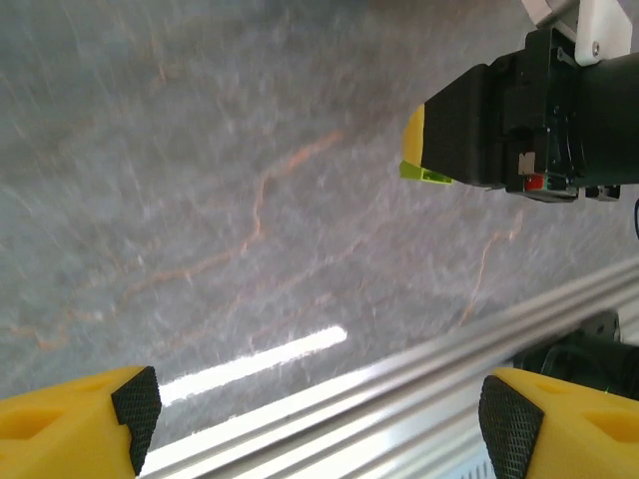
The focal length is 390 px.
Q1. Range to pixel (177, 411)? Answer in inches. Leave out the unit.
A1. 10.1

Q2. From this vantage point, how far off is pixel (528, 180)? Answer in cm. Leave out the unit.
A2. 17.7

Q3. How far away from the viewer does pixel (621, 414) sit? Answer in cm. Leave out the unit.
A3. 6.9

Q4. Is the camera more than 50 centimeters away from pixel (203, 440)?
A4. nope

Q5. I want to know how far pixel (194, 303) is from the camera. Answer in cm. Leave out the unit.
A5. 26.1

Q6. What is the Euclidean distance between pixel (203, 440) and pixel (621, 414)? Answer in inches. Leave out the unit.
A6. 10.1

